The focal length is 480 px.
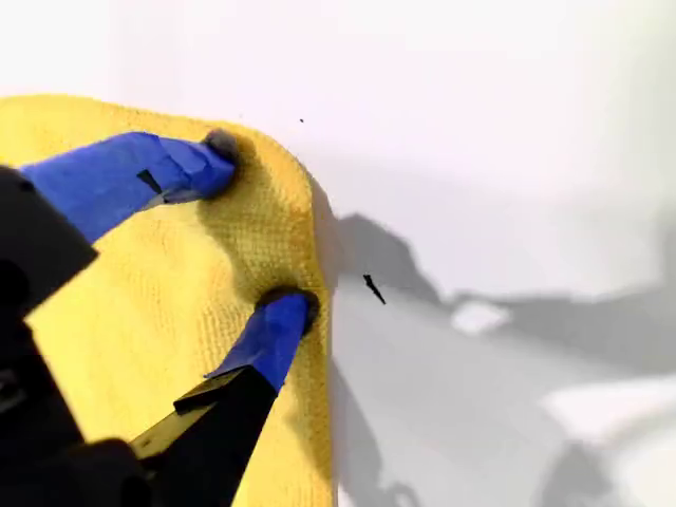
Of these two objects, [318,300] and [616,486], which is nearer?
[616,486]

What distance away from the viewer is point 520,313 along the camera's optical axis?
106mm

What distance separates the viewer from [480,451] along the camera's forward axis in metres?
0.118

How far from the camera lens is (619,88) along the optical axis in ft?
0.284

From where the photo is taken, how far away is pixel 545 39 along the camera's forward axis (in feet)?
0.298

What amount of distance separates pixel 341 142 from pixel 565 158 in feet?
0.163

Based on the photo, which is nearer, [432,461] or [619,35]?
[619,35]

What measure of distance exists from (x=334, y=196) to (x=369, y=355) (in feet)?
0.142

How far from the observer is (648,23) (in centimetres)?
8.3

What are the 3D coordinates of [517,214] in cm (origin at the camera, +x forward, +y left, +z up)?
(10.0, -3.7, 0.8)

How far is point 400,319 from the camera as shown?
0.396ft

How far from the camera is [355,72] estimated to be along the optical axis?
0.110 metres

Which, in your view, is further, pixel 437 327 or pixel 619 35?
pixel 437 327

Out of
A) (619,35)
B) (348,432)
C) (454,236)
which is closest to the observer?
(619,35)

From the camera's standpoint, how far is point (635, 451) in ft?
0.330

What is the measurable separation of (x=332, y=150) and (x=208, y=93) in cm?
4.5

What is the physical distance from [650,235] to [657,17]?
0.038 meters

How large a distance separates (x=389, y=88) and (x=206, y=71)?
0.058 metres

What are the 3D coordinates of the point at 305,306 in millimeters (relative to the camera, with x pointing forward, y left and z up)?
(130, 10, -15)

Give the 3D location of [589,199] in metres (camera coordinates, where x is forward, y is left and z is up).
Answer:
(0.093, -0.048, 0.011)

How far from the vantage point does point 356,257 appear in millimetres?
123

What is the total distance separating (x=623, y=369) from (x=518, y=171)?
0.046 meters

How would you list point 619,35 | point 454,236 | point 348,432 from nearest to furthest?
1. point 619,35
2. point 454,236
3. point 348,432
